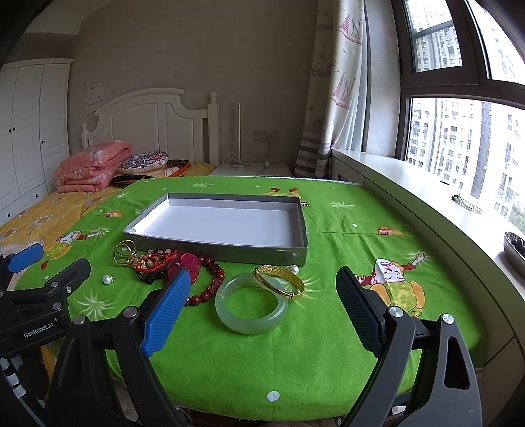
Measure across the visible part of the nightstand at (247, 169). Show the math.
Physical size ≈ 51.3 cm
Opposite edges: (215, 169), (289, 170)
Size in the image = √((289 - 215)² + (170 - 169)²) = 74 px
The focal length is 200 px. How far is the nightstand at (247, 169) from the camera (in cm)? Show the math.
Distance from the camera = focal length · physical size / size in the image = 200 · 51.3 / 74 = 138.6 cm
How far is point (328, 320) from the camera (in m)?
0.191
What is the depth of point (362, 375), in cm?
12.8
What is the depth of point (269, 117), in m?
1.373
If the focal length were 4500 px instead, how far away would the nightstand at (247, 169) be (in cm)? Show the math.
Distance from the camera = focal length · physical size / size in the image = 4500 · 51.3 / 74 = 3119.6 cm
